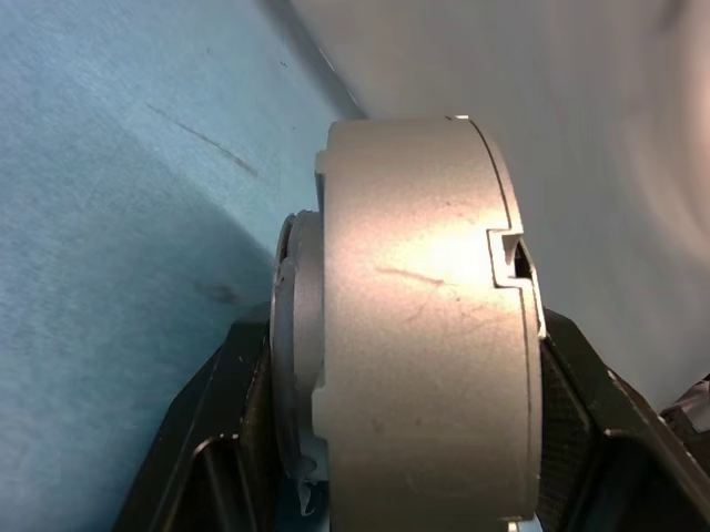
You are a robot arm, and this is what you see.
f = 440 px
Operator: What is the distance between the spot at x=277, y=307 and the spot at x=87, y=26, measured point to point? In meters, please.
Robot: 0.11
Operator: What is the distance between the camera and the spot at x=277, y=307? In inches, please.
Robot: 3
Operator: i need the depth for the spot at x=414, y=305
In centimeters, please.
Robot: 6
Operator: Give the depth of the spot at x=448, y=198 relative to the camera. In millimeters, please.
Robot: 70
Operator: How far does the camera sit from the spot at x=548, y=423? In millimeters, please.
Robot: 70
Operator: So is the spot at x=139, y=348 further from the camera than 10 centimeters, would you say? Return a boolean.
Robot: False
